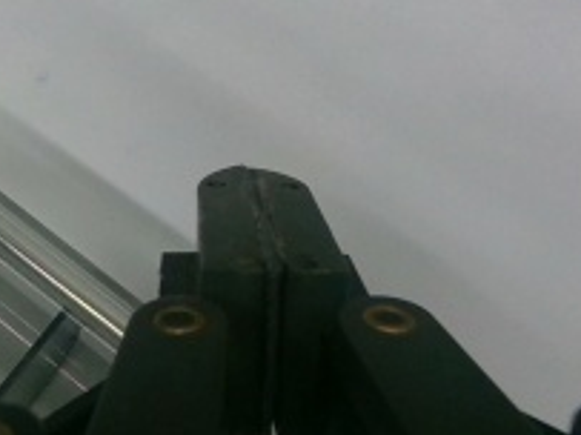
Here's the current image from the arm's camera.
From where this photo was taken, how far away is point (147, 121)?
About 15.3 centimeters.
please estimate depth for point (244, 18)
Somewhere near 16.5 centimeters.
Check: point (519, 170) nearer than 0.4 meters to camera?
Yes
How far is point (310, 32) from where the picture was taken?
Point (310, 32) sits about 16.7 centimeters away.
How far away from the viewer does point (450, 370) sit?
6.7 centimeters from the camera.
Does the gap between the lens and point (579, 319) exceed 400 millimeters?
No
